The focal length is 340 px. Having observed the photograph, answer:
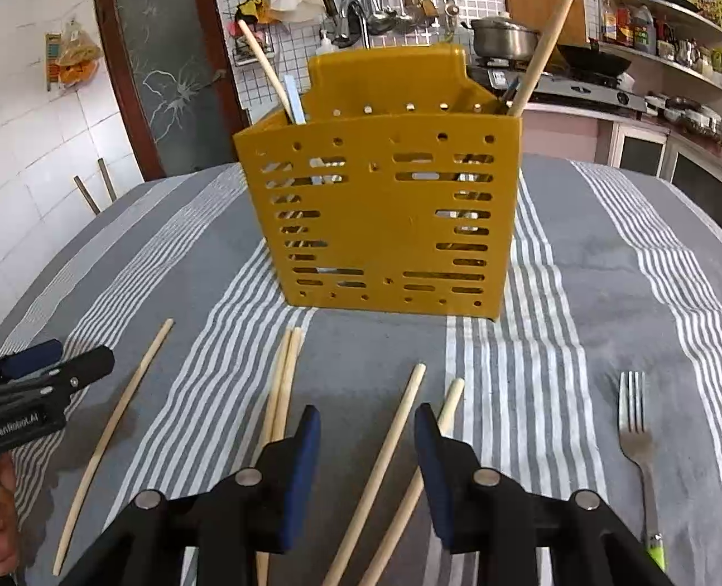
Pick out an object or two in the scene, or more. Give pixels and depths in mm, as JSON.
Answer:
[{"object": "lone chopstick", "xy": [107, 431], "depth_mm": 174}, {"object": "green-handled fork", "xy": [641, 454], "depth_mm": 122}, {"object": "yellow slotted utensil holder", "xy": [393, 219], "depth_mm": 187}]

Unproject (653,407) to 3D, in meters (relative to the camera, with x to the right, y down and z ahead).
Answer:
(0.172, 0.062, 0.138)

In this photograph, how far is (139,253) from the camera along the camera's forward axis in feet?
1.179

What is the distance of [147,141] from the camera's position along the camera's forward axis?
54.56 inches

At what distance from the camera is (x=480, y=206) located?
0.169m

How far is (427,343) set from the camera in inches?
8.08

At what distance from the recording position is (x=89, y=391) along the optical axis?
204 mm

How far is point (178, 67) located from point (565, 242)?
1.707 meters

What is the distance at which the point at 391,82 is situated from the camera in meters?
0.200

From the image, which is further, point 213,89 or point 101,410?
point 213,89

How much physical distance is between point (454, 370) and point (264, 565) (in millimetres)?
145

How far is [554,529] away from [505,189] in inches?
6.00

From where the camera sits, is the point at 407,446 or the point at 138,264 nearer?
the point at 407,446

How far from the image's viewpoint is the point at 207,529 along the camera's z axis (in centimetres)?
5.4

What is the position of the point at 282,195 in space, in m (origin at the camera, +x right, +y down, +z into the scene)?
(-0.046, -0.058, 0.196)

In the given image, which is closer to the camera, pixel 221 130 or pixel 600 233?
pixel 600 233

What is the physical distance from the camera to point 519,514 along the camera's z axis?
5.8cm

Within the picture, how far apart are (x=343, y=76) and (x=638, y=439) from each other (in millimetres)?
289
